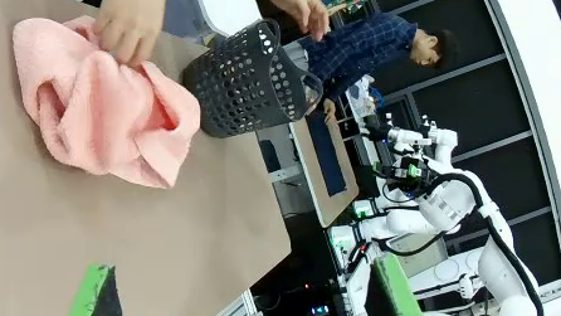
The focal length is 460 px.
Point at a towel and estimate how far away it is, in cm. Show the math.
Location: (111, 118)
Edges: (55, 158), (124, 65)
Size in pixels = sqrt((124 - 55)**2 + (158 - 65)**2) = 116 px
Physical size ~ 15.1 cm
Depth = focal length * physical size / size in pixels = 460 * 15.1 / 116 = 59.9 cm
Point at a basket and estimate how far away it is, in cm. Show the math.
Location: (248, 87)
Edges: (223, 40), (273, 125)
Size in pixels = sqrt((273 - 223)**2 + (125 - 40)**2) = 99 px
Physical size ~ 20.7 cm
Depth = focal length * physical size / size in pixels = 460 * 20.7 / 99 = 96.2 cm
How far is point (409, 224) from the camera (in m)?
2.084
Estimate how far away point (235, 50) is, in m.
0.909
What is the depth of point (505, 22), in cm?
411.0
